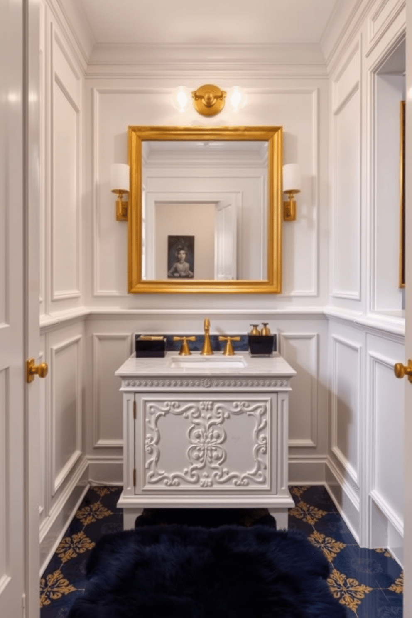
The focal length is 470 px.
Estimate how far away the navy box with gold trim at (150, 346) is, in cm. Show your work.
Edges: (135, 346), (165, 346)
Physical size: about 15.5 cm
Size in the image = 165 - 135 = 30 px
Distance from the camera = focal length * physical size / size in the image = 470 * 15.5 / 30 = 242.8 cm
